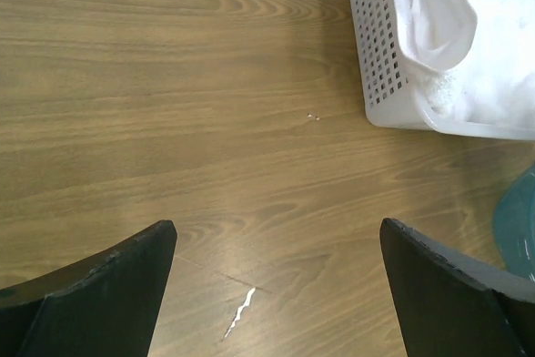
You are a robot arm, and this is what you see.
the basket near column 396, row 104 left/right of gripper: right
